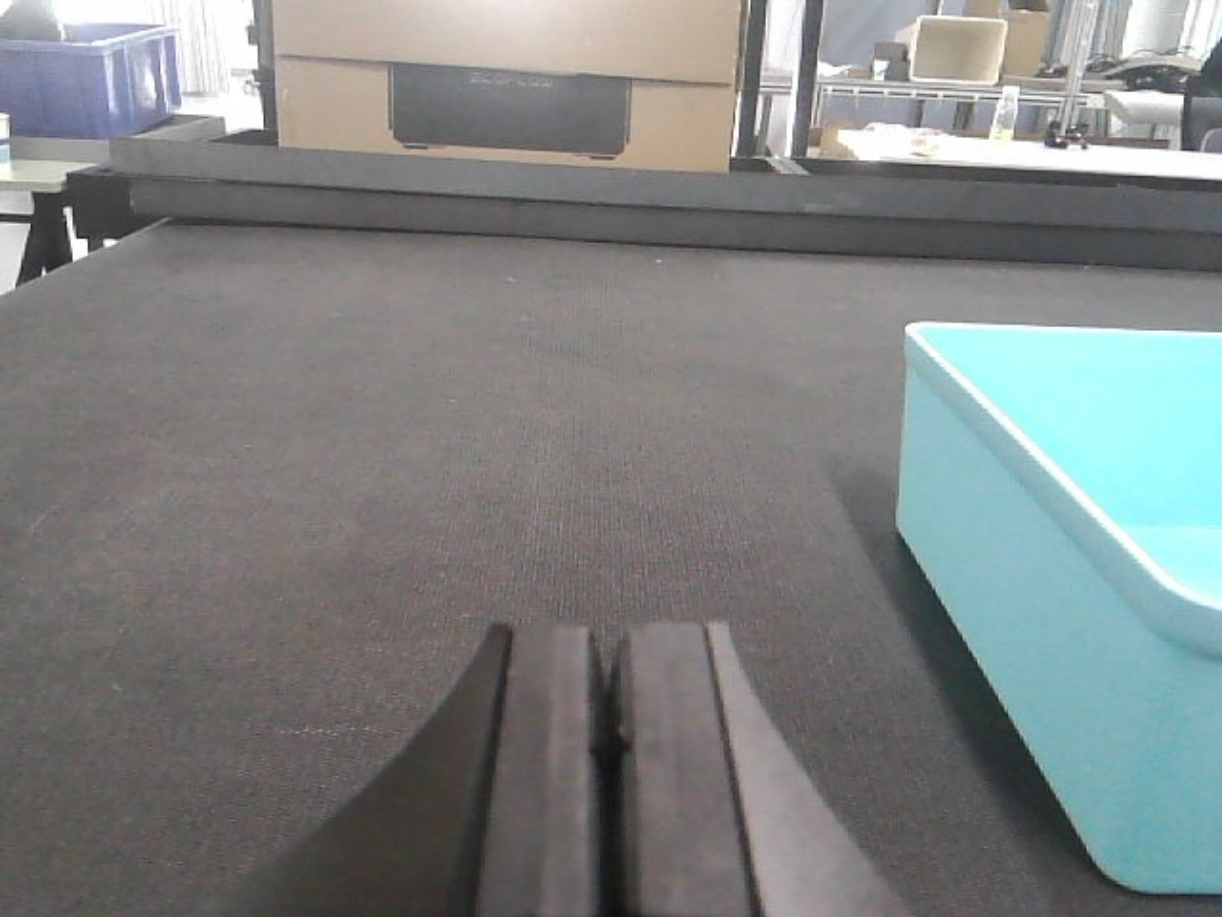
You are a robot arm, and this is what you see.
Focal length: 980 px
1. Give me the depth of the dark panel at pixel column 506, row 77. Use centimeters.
About 96.7 centimeters.
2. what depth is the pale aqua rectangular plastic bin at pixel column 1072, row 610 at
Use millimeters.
About 295 millimeters.
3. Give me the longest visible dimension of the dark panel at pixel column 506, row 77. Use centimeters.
About 23.7 centimeters.
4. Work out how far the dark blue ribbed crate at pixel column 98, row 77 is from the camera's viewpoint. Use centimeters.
About 152.1 centimeters.
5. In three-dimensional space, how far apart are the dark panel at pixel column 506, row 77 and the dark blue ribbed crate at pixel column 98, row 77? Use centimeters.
About 88.5 centimeters.
